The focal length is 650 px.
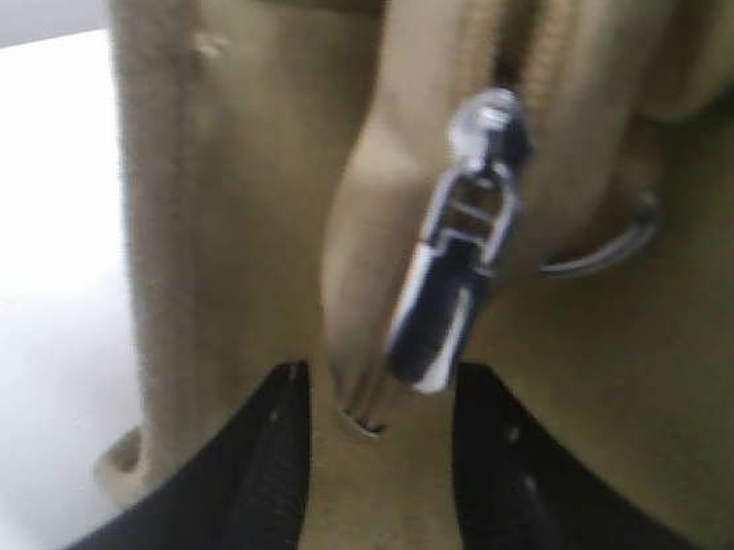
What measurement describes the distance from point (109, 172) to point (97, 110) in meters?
0.058

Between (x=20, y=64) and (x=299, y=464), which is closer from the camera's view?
(x=299, y=464)

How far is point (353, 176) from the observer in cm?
9.2

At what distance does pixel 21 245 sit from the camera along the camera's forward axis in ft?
0.781

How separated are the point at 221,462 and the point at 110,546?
0.064 ft

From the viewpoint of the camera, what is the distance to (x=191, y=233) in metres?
0.113

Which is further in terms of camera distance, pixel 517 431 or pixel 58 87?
pixel 58 87

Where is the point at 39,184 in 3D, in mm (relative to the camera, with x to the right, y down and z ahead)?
(-135, -37, 269)

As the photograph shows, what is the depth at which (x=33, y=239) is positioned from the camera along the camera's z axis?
0.242 meters

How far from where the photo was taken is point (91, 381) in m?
0.200

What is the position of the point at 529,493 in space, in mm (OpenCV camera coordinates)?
(19, 26, 78)

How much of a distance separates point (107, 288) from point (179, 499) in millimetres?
171

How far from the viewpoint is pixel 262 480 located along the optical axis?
8.2 centimetres

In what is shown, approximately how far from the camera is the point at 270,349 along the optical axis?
0.128m

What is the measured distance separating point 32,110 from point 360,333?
28.0 centimetres

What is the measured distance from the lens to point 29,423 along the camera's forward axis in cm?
18.4

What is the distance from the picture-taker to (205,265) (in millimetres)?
117

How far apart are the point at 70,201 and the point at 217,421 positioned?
167mm

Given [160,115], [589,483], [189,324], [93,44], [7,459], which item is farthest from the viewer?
[93,44]

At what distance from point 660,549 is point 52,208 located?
0.251 metres

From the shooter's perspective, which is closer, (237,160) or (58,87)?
(237,160)

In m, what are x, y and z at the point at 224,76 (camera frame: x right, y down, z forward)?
(-0.022, -0.031, 0.099)

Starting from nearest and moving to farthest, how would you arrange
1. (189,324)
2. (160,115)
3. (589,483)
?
(589,483)
(160,115)
(189,324)
